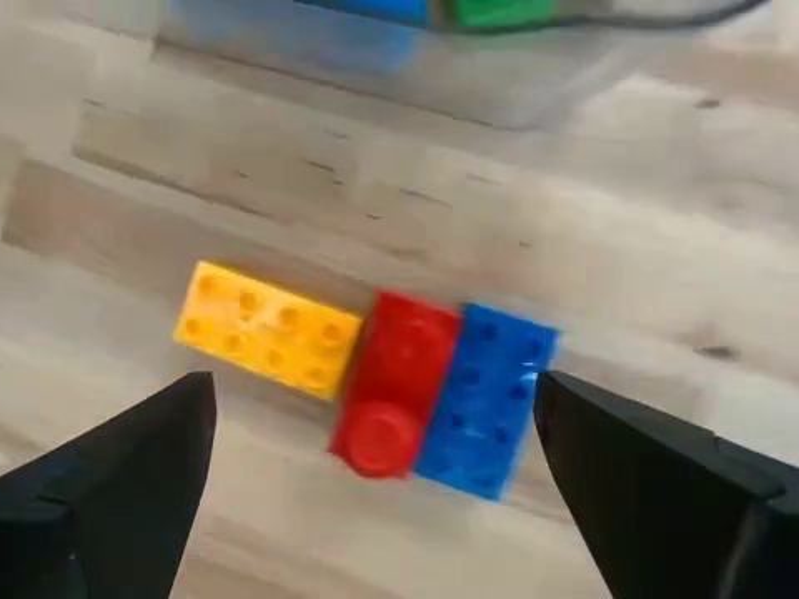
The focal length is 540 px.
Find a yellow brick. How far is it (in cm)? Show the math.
Position in the image: (250, 323)
Endpoints: (185, 301), (346, 359)
Size in the image = sqrt((346 - 185)**2 + (359 - 301)**2) = 171 px
Physical size ~ 6.5 cm
Distance = focal length * physical size / size in the image = 540 * 6.5 / 171 = 20.5 cm
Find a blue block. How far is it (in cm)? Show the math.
Position in the image: (506, 346)
Endpoints: (456, 488), (514, 316)
Size in the image = sqrt((514 - 456)**2 + (488 - 316)**2) = 182 px
Physical size ~ 6.4 cm
Distance = focal length * physical size / size in the image = 540 * 6.4 / 182 = 19.0 cm
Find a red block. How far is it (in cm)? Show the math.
Position in the image: (413, 330)
Endpoints: (364, 476), (422, 304)
Size in the image = sqrt((422 - 364)**2 + (476 - 304)**2) = 182 px
Physical size ~ 6.2 cm
Distance = focal length * physical size / size in the image = 540 * 6.2 / 182 = 18.4 cm
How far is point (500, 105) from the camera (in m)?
0.206
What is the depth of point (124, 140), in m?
0.225
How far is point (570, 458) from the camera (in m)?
0.093
